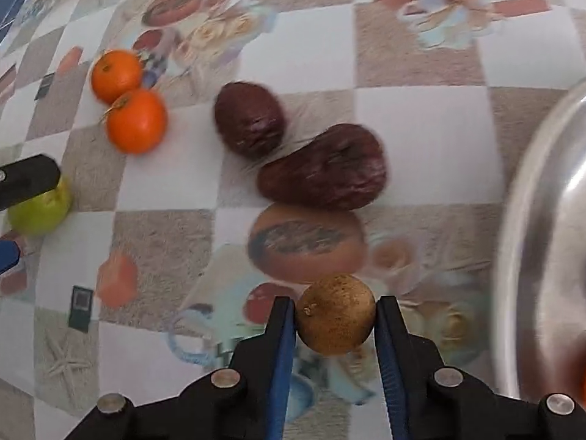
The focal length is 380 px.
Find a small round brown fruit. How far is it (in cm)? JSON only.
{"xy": [337, 308], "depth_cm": 10.9}
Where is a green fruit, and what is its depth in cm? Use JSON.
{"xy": [38, 214], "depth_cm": 16.8}
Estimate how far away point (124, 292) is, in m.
0.17
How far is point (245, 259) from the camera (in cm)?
16.5
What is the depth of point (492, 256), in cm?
14.7
